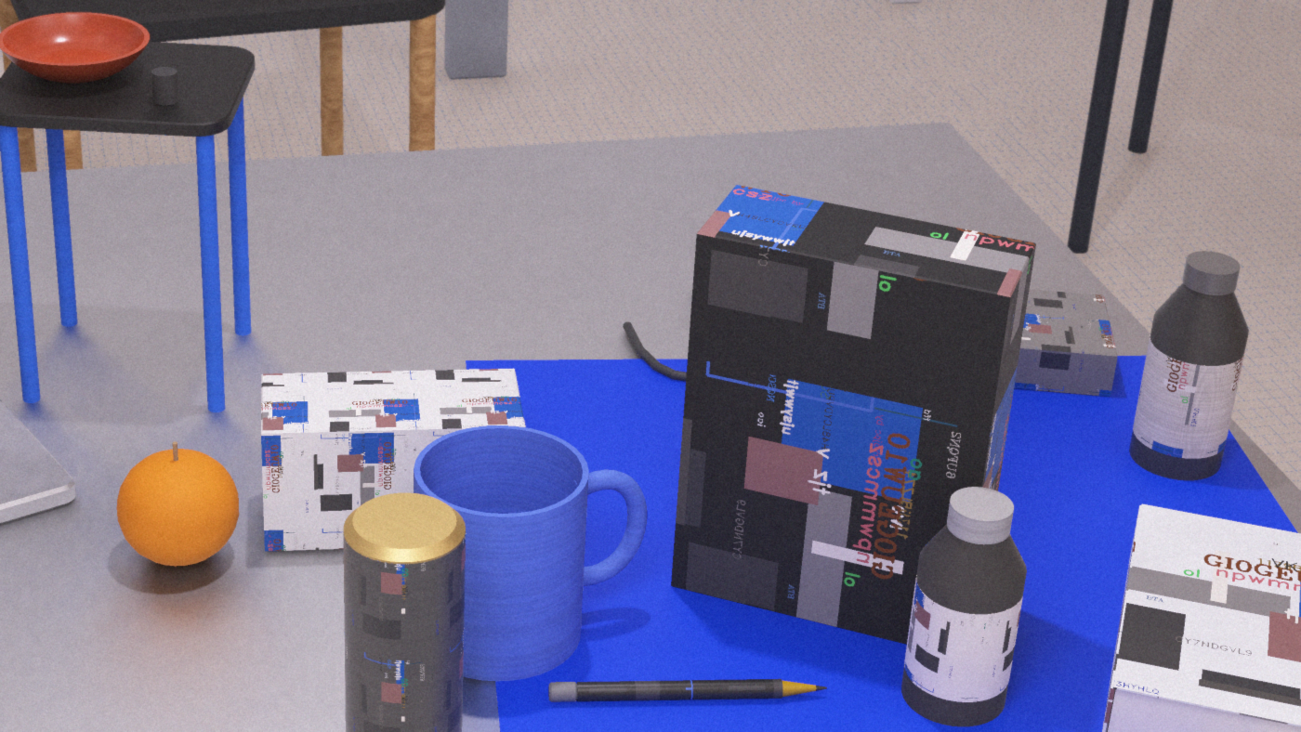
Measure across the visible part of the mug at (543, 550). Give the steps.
Physical size ≈ 11.8 cm
Edge pixels: (510, 426), (572, 654)
Size in pixels = √((572 - 510)² + (654 - 426)²) = 236 px
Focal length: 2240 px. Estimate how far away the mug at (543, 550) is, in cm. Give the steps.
Distance = focal length · physical size / size in pixels = 2240 · 11.8 / 236 = 112.0 cm
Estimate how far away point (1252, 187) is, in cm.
319.3
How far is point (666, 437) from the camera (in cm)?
131.1
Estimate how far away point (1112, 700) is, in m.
1.093
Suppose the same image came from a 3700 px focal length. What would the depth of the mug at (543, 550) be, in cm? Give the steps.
Distance = focal length · physical size / size in pixels = 3700 · 11.8 / 236 = 185.0 cm
